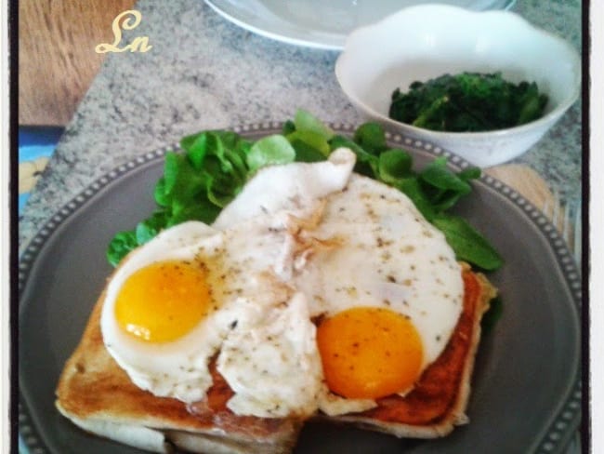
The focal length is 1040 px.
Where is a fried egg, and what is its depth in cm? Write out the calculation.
Position in the image: (288, 297)
Edge pixels: (101, 327), (458, 269)
Apparent size = sqrt((458 - 101)^2 + (327 - 269)^2) = 362 px
Actual size: about 15.1 cm
Depth = focal length * actual size / apparent size = 1040 * 15.1 / 362 = 43.4 cm
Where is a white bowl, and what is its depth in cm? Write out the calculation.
Position in the image: (453, 55)
Edge pixels: (339, 57), (579, 85)
Apparent size = sqrt((579 - 339)^2 + (85 - 57)^2) = 242 px
Actual size: about 12.0 cm
Depth = focal length * actual size / apparent size = 1040 * 12.0 / 242 = 51.6 cm
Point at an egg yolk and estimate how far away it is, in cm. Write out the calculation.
Position in the image: (369, 353)
Edge pixels: (318, 346), (422, 359)
Apparent size = sqrt((422 - 318)^2 + (359 - 346)^2) = 105 px
Actual size: about 4.2 cm
Depth = focal length * actual size / apparent size = 1040 * 4.2 / 105 = 41.6 cm
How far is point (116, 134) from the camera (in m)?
0.503
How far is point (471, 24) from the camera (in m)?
0.517
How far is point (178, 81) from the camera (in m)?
0.497
